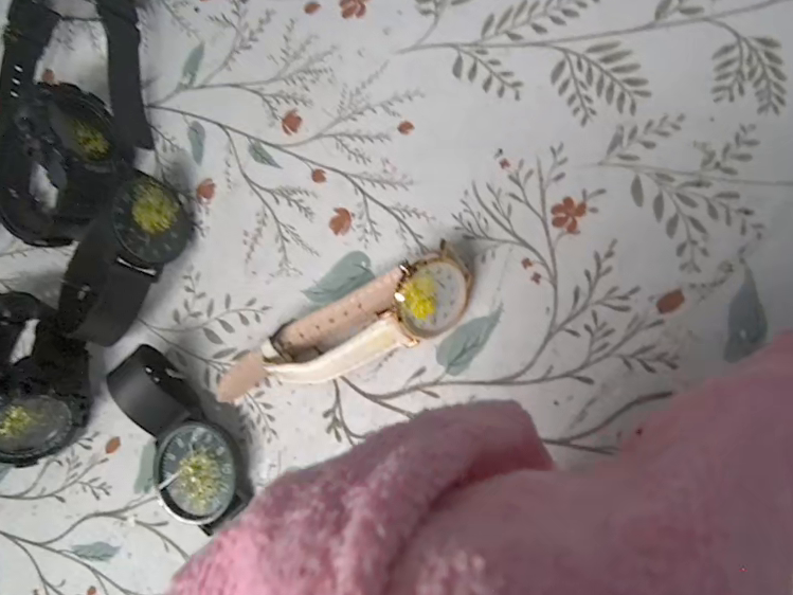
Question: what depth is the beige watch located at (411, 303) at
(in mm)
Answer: 268 millimetres

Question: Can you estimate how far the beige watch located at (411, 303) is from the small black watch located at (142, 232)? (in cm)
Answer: 13.4 centimetres

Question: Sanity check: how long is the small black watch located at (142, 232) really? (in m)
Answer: 0.077 metres

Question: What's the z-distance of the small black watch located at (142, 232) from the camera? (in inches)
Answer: 12.7 inches

